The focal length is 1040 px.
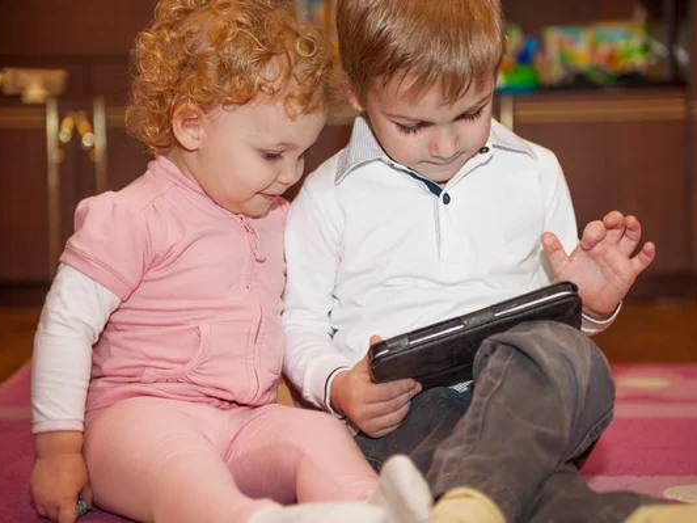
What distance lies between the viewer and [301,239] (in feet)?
3.94

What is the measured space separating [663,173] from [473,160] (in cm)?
198

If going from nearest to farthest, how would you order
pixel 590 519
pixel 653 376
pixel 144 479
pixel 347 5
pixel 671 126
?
pixel 590 519
pixel 144 479
pixel 347 5
pixel 653 376
pixel 671 126

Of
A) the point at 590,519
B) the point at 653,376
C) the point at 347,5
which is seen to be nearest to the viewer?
the point at 590,519

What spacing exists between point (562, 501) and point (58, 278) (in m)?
0.55

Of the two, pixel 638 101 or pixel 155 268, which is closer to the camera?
pixel 155 268

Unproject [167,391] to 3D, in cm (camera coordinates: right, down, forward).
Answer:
(-19, 13, 107)

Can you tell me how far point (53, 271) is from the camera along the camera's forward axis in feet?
10.1

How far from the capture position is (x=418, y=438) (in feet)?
3.45

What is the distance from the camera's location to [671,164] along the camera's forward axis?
9.74 ft

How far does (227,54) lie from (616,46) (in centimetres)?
244

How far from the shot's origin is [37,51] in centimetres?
330

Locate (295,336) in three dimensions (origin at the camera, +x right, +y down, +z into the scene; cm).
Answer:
(-6, 8, 117)

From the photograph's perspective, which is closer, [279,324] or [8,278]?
[279,324]

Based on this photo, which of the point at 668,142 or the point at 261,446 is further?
the point at 668,142

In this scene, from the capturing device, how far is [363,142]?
119 cm

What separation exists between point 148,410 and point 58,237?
7.22ft

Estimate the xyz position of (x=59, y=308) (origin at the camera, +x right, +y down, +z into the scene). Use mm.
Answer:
(-293, 48, 1053)

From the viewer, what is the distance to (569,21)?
344 centimetres

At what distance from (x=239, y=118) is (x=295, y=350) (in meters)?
0.26

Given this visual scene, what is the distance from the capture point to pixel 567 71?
10.8 ft

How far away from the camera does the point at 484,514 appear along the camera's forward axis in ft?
2.59

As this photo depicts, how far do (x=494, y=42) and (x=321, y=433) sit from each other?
43 centimetres
